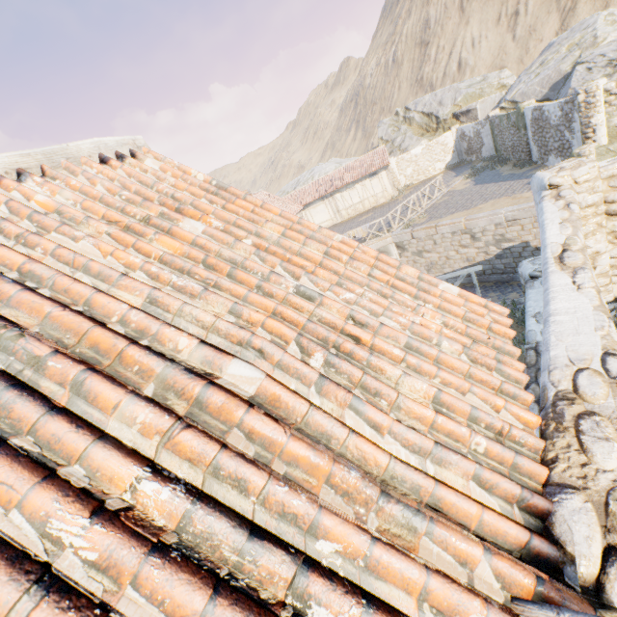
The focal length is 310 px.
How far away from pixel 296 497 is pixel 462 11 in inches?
2821

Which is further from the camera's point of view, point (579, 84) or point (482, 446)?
point (579, 84)

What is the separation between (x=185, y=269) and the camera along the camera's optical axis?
2.08 metres

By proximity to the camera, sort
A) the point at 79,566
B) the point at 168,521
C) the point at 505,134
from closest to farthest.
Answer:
the point at 79,566 < the point at 168,521 < the point at 505,134

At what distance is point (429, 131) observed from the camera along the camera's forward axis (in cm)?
3189

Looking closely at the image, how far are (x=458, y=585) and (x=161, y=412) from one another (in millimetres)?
1306

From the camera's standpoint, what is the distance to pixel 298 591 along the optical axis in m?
1.02

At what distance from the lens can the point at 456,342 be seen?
227 cm

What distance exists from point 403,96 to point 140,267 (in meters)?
68.6

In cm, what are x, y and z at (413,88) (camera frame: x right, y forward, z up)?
(1833, 5406, 3860)

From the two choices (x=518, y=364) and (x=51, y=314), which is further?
(x=518, y=364)

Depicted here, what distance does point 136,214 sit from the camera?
2418mm

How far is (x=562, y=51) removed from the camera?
20.3 m

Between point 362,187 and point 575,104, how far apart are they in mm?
17696

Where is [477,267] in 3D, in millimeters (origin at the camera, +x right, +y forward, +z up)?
(4218, 7691, 1022)

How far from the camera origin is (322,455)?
1.34m

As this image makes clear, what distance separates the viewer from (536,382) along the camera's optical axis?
4.54 meters

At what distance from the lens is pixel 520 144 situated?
18.9m

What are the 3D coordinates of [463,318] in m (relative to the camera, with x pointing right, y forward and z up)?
(1.33, 2.66, -0.09)

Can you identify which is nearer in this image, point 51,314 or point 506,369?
point 51,314

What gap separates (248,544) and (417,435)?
925 mm

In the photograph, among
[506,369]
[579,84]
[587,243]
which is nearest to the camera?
[506,369]

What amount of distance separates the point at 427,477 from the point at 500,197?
17751mm
